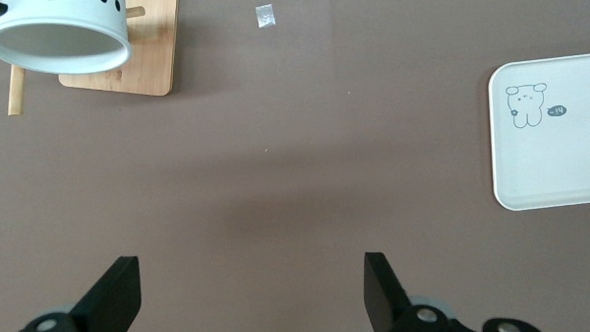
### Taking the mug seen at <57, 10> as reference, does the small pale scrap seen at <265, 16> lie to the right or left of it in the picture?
Right

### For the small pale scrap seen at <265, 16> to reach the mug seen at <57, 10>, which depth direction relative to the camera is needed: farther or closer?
Closer

